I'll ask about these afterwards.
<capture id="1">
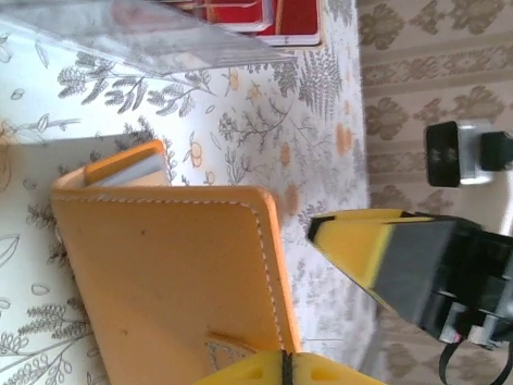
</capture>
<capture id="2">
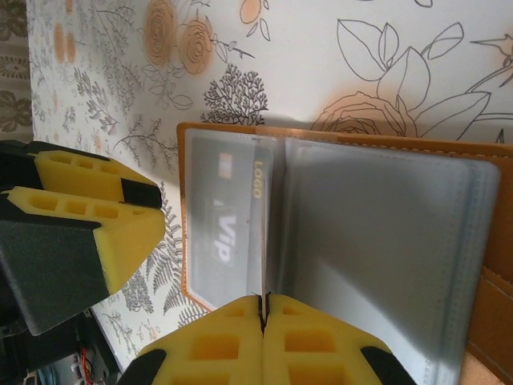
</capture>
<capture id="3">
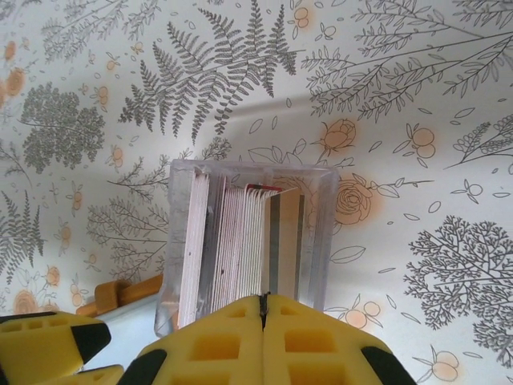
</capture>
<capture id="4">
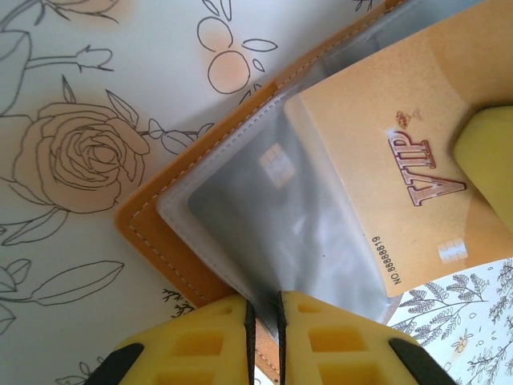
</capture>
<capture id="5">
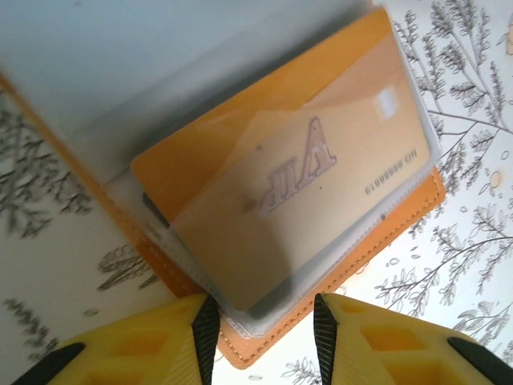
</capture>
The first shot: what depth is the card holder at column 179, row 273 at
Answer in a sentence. The camera is 4.7 inches from the card holder at column 179, row 273.
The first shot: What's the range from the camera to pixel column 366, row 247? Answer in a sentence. Its depth is about 8.5 inches.
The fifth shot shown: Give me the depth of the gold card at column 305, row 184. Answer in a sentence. The gold card at column 305, row 184 sits about 3.5 inches away.
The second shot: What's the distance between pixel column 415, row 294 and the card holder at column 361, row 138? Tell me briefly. roughly 2.0 inches
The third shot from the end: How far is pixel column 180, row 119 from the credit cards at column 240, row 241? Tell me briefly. About 5.4 inches apart.
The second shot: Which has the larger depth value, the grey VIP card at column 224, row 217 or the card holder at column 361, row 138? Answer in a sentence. It would be the grey VIP card.
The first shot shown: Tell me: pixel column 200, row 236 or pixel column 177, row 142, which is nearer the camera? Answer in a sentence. Pretty sure it's pixel column 200, row 236.
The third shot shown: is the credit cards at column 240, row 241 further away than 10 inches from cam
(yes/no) No
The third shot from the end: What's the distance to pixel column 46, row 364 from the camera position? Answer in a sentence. It's roughly 7.4 inches from the lens.
